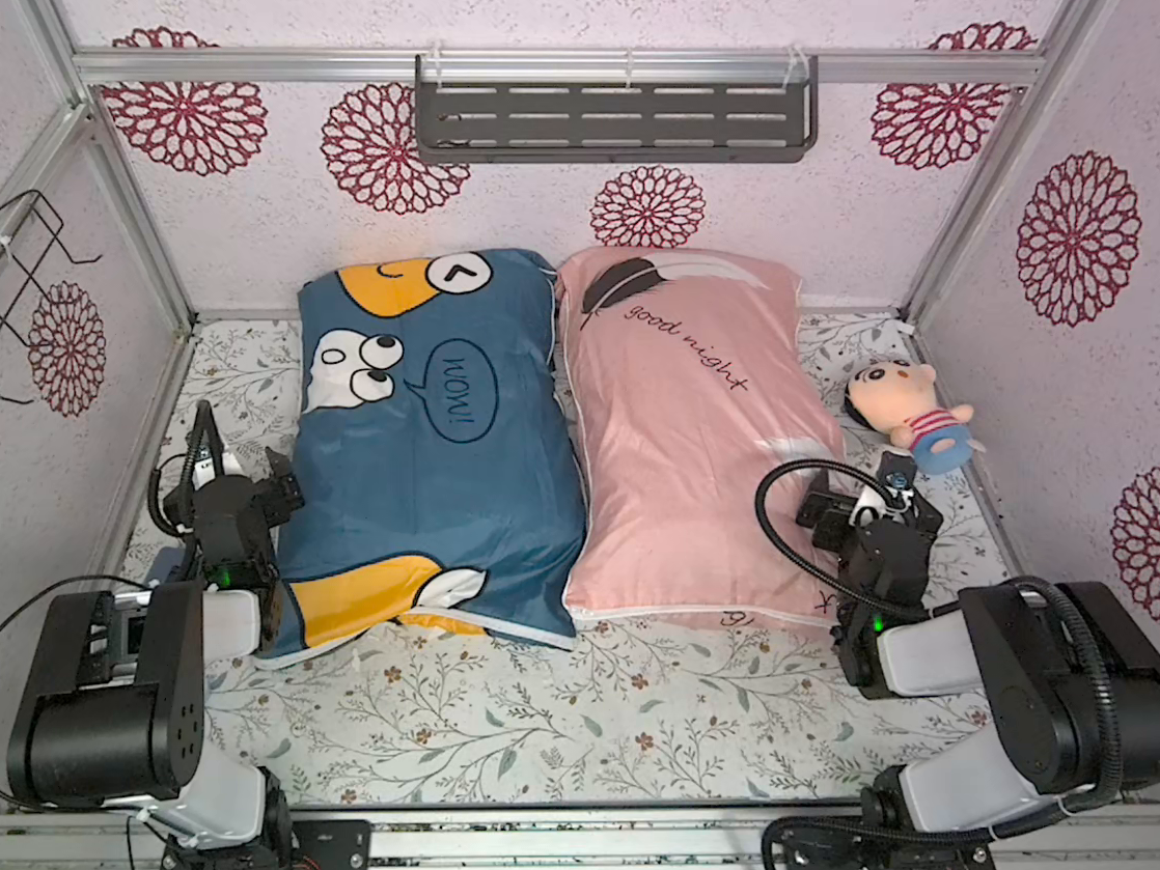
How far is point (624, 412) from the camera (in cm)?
93.1
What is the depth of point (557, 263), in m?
1.22
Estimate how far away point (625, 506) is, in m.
0.86
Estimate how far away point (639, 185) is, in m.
1.12
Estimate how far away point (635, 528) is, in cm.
84.6
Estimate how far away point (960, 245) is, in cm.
114.7
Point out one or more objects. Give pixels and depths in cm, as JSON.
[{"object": "small plush doll", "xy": [892, 393], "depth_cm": 103.8}]
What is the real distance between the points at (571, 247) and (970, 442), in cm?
61.7
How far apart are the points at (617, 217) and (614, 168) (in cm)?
9.0
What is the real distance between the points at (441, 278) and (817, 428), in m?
0.56
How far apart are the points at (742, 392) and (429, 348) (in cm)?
42.5
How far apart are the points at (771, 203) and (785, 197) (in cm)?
2.2
